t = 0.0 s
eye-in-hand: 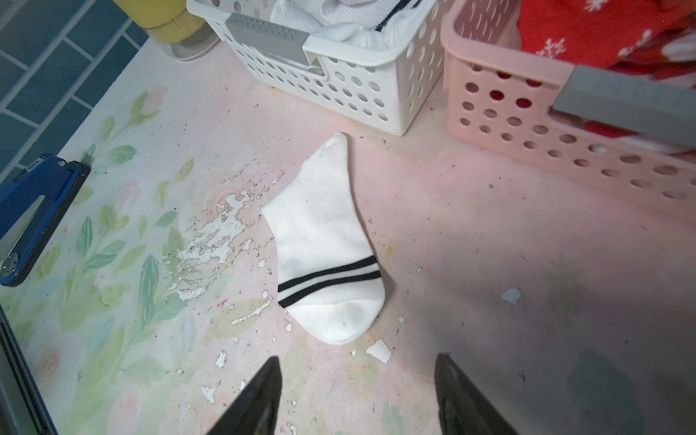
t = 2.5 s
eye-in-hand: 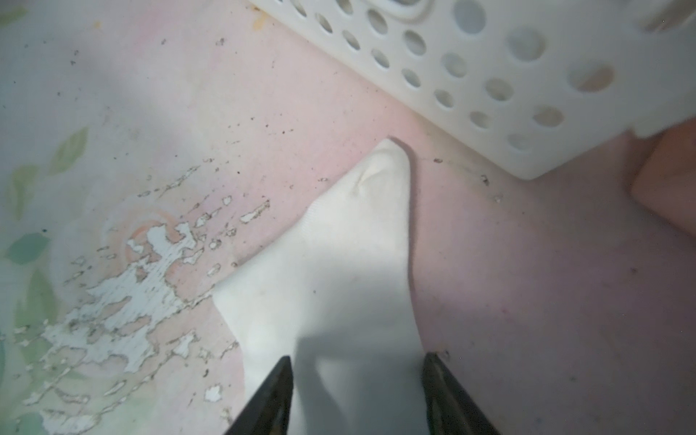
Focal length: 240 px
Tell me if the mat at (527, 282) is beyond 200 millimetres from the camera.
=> no
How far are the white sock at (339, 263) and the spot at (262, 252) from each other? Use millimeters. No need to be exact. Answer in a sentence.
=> The white sock at (339, 263) and the spot at (262, 252) sit about 36 millimetres from each other.
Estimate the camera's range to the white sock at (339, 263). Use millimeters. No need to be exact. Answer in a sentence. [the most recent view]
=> In camera coordinates, the white sock at (339, 263) has a depth of 108 millimetres.
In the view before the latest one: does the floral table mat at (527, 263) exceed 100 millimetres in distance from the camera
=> yes
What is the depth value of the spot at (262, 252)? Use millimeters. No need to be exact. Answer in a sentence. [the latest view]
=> In camera coordinates, the spot at (262, 252) has a depth of 113 millimetres.
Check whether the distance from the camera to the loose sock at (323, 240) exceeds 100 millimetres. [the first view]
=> yes
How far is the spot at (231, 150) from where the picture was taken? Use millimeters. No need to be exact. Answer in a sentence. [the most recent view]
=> The camera is separated from the spot at (231, 150) by 125 millimetres.
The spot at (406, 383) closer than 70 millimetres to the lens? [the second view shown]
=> no
